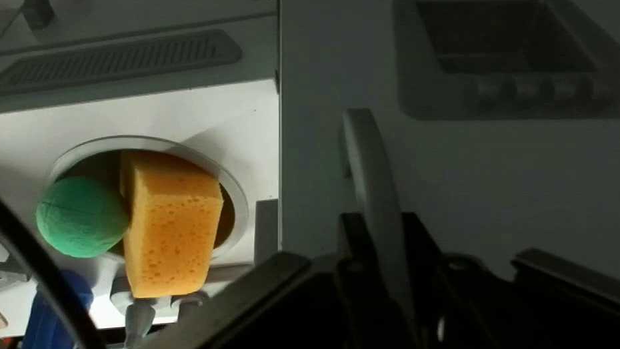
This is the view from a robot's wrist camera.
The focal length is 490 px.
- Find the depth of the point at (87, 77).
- 13.4 inches
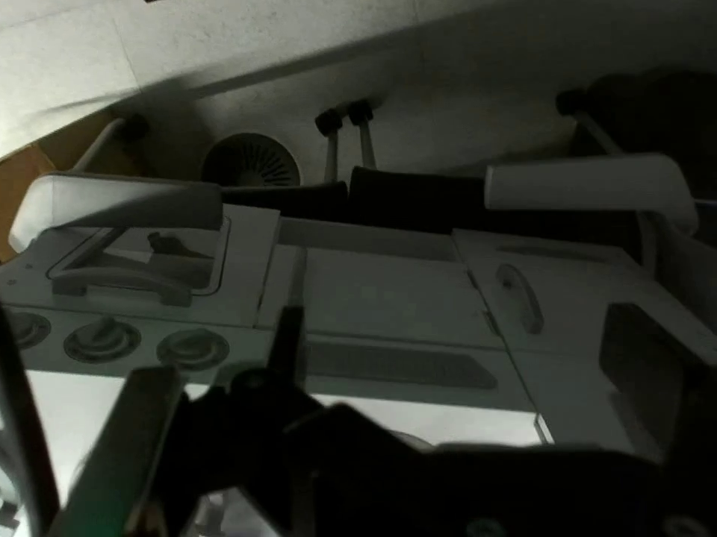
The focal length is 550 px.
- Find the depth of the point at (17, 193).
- 36.6 inches
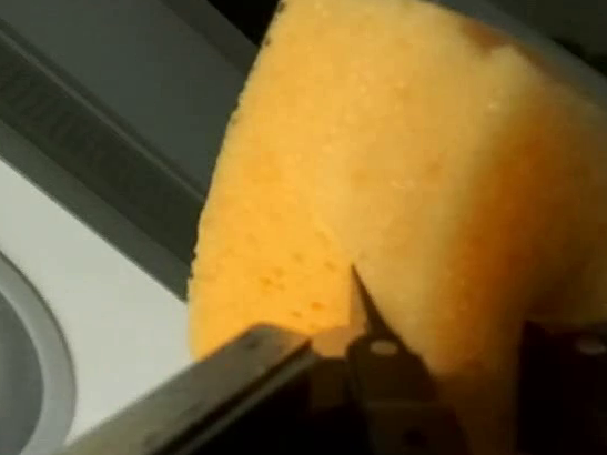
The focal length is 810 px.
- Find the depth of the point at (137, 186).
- 12.9 inches
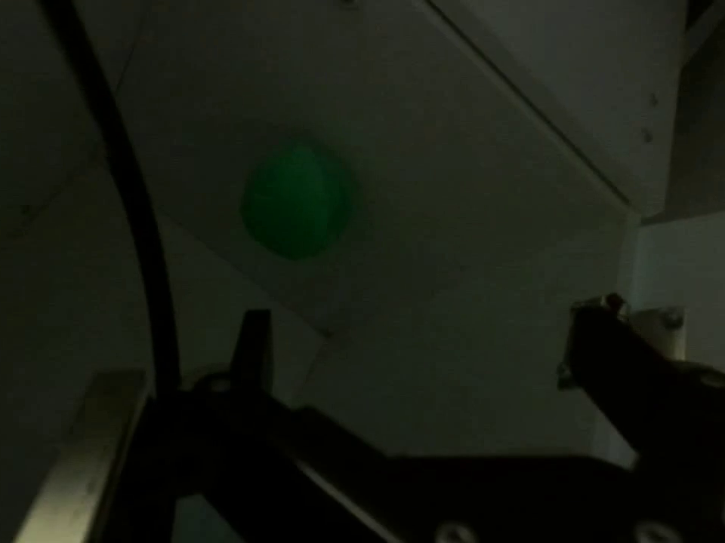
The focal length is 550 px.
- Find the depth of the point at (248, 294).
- 17.6 inches
